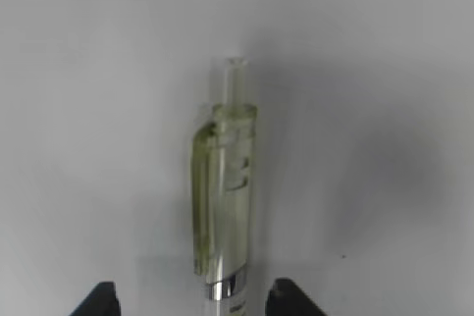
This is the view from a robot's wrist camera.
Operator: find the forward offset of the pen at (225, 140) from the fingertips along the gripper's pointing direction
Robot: About 8mm along the axis.
